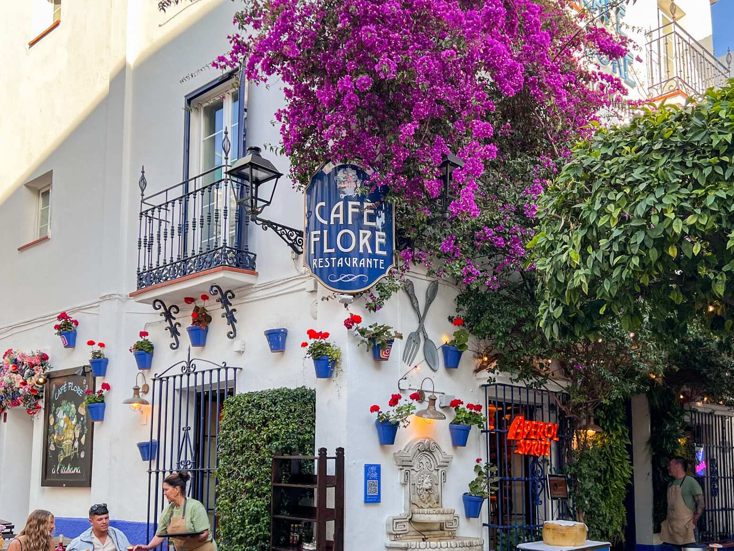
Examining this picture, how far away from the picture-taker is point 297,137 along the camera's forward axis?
8.43m

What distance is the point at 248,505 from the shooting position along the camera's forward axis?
308 inches

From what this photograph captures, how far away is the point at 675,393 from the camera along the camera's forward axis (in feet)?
38.7

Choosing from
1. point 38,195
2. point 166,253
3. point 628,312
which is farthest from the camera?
point 38,195

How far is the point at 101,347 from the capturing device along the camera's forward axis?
1071cm

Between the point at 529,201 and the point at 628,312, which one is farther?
the point at 529,201

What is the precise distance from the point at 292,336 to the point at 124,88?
464 centimetres

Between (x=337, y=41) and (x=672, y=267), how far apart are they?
3.73 metres

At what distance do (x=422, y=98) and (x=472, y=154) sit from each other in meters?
0.76

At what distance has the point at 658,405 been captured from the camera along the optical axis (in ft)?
38.6

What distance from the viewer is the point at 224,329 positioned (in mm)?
9528

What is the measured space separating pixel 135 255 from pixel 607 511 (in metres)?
6.59

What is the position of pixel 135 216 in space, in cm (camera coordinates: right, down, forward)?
(-291, -74, 1079)

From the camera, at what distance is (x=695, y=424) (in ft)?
41.3

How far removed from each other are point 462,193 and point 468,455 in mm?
2812

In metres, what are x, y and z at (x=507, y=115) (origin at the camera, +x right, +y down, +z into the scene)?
(1.58, -1.80, 9.55)

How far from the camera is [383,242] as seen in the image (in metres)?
8.23

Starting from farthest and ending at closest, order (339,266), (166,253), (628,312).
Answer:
1. (166,253)
2. (339,266)
3. (628,312)

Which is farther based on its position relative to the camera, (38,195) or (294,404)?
(38,195)

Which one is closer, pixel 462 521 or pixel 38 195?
pixel 462 521

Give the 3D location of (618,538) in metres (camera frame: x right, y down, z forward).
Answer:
(3.07, 3.21, 10.31)

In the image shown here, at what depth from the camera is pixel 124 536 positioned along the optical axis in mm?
7434

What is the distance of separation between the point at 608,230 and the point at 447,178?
7.58 feet
